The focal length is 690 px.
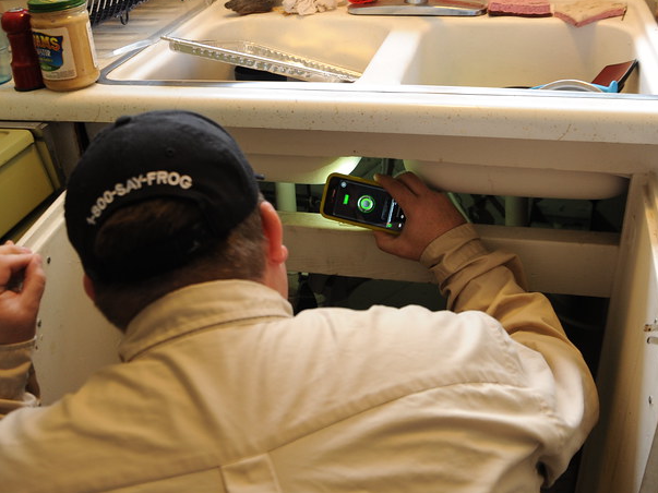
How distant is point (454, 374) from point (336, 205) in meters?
0.50

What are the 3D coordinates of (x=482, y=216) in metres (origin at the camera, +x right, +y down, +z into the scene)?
(0.31, -0.06, 1.41)

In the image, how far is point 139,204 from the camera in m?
0.56

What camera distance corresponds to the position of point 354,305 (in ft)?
5.00

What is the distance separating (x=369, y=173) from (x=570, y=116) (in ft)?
1.74

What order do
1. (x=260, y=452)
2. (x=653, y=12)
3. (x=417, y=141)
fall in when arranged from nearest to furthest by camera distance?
1. (x=260, y=452)
2. (x=417, y=141)
3. (x=653, y=12)

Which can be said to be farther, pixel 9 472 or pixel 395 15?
pixel 395 15

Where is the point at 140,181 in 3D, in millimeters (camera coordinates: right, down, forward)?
(-154, -53, 564)

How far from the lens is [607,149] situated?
0.91 meters

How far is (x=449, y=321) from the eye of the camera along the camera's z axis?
64 cm

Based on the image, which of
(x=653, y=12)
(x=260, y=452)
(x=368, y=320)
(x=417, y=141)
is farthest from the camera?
(x=653, y=12)

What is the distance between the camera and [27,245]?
800mm

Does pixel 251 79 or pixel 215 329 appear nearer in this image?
pixel 215 329

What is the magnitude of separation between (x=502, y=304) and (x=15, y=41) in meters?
0.78

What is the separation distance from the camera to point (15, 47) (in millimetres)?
994

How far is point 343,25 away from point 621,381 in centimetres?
82

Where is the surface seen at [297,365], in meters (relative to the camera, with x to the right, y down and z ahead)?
(-0.03, 0.09, 0.56)

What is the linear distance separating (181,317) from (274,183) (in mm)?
798

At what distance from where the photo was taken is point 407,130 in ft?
2.99

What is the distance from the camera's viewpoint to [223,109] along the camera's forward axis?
0.95 m

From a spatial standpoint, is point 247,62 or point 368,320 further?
point 247,62

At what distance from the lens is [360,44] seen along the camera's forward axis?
1330 mm

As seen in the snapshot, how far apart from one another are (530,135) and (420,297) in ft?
2.09
